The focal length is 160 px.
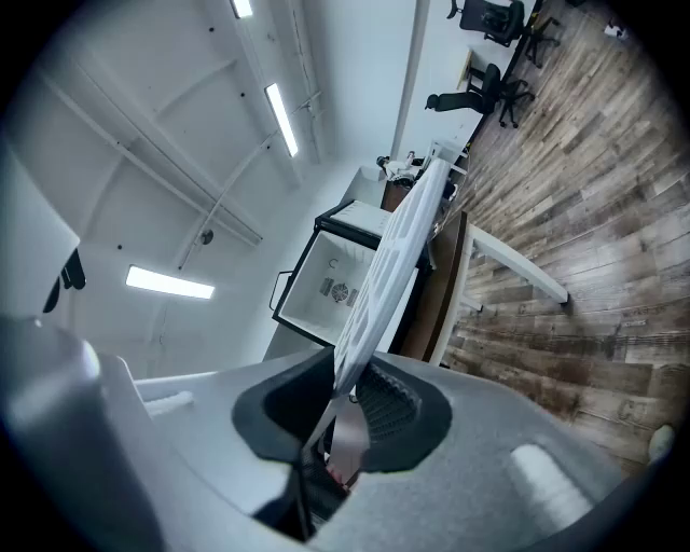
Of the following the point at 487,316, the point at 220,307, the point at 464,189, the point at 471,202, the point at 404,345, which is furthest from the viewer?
the point at 220,307

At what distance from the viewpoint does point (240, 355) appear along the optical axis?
8.631ft

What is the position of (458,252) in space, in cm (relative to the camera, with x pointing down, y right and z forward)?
(-5.1, 33.0, 41.8)

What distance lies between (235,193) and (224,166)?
47.2cm

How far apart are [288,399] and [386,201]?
388.1 cm

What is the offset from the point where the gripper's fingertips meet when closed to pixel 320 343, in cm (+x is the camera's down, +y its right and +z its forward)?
(20.0, -7.8, 42.6)

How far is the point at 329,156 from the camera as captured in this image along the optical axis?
11.972 ft

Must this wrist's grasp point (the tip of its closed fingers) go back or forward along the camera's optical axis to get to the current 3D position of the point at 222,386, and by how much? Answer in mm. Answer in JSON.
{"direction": "back", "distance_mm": 58}

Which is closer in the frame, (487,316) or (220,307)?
(487,316)

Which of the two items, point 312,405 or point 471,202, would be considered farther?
point 471,202

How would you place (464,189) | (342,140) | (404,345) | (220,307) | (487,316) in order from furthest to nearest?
(342,140)
(220,307)
(464,189)
(487,316)
(404,345)

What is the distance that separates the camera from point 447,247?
19.00 inches

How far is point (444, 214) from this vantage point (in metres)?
2.800

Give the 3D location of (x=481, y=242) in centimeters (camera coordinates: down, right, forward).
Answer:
(-9.3, 44.6, 43.9)

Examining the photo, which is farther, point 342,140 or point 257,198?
point 342,140

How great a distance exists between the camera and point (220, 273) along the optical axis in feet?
7.922

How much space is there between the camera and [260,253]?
3070 millimetres

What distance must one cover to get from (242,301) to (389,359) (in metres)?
3.424

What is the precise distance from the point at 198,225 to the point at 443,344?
263.5 cm

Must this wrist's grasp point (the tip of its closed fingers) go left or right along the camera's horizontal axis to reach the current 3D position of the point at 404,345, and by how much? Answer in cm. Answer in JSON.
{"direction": "right", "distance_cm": 20.8}

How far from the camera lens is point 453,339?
1247 mm

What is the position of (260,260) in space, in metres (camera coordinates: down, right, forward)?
(-0.201, -1.699, 3.042)

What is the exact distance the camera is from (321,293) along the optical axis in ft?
2.549

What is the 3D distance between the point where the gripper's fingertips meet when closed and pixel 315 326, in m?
0.582

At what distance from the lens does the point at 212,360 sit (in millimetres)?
2307

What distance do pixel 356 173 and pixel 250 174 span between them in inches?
91.11

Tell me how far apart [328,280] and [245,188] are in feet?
8.349
